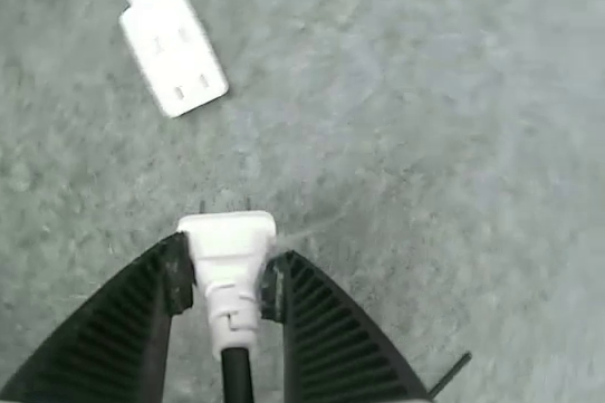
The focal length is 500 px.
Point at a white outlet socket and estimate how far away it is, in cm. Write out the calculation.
Location: (172, 66)
Endpoints: (136, 62), (202, 29)
Apparent size = sqrt((202 - 136)**2 + (62 - 29)**2) = 74 px
Physical size ~ 3.2 cm
Distance from the camera = focal length * physical size / apparent size = 500 * 3.2 / 74 = 21.6 cm
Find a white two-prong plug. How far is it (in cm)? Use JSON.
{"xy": [227, 232], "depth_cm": 12.9}
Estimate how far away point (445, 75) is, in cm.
28.0
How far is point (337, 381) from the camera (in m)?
0.087
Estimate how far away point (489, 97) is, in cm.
29.2
